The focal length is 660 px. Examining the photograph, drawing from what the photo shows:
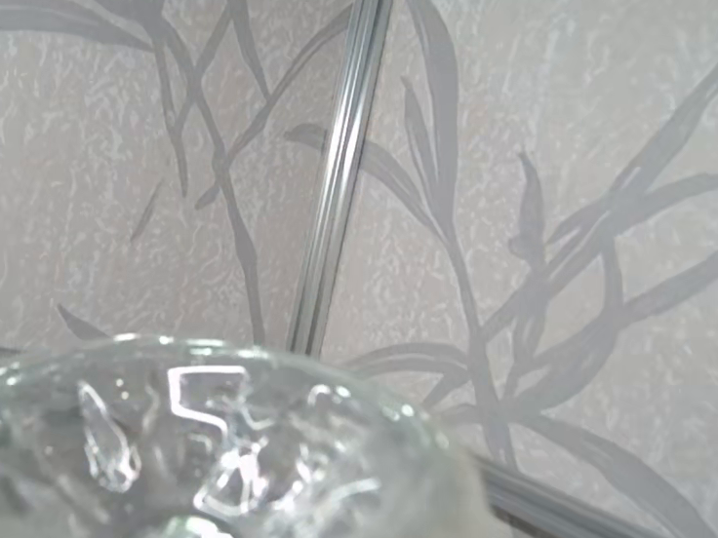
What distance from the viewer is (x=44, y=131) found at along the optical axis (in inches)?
23.59

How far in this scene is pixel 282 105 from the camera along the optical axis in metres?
0.812

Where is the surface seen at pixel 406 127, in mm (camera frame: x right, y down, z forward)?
(44, -154, 832)

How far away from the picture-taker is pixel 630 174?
0.672m

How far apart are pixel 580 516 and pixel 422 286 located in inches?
10.50

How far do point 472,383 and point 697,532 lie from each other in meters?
0.209

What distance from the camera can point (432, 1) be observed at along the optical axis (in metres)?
0.832

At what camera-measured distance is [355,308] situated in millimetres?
848

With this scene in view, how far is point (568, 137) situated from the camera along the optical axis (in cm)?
71.0

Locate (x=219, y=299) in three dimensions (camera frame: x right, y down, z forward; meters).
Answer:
(-0.171, 0.036, 0.786)

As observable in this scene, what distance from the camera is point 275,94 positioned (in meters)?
0.803

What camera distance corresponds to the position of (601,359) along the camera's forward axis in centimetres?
66.7

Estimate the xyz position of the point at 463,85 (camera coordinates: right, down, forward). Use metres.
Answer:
(0.100, -0.185, 0.791)

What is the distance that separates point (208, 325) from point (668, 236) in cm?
44.8

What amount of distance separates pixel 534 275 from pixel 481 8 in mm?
281

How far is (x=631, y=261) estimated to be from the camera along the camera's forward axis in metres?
0.662

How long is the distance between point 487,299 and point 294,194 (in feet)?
0.843

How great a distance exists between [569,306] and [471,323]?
0.096 meters
